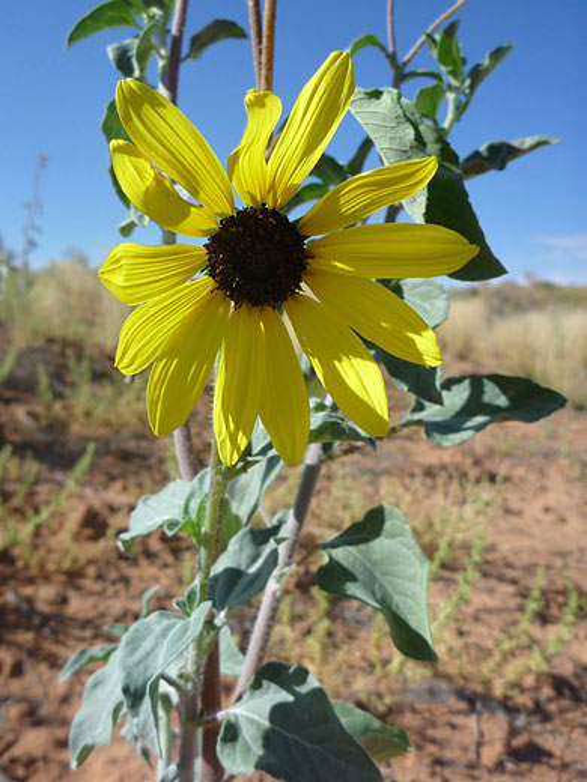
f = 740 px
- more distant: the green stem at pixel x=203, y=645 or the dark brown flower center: The green stem.
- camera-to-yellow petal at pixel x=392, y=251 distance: 147 mm.
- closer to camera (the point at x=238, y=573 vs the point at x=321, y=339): The point at x=321, y=339.
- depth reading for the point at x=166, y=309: 153 mm.
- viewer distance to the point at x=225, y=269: 156 mm.
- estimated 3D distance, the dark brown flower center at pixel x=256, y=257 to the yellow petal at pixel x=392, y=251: 27 mm.
